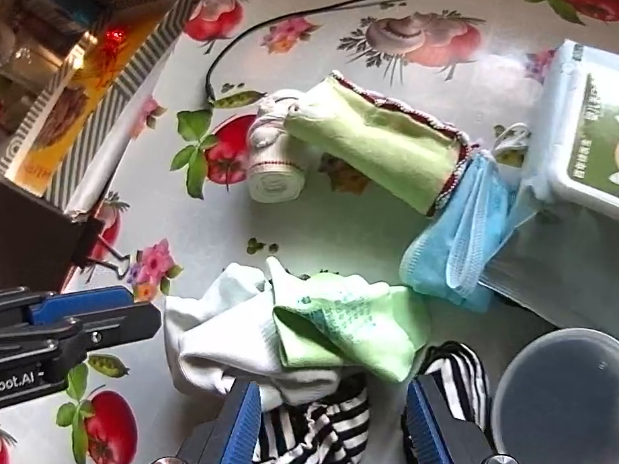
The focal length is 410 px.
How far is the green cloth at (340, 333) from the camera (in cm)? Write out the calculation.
True size ≈ 4.4 cm
Edges: (334, 366), (353, 276)
Size in pixels = √((353 - 334)² + (366 - 276)²) = 92 px
Distance from the camera = focal length · true size / size in pixels = 410 · 4.4 / 92 = 19.6 cm
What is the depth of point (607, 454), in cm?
13.0
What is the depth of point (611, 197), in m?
0.149
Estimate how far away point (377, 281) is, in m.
0.248
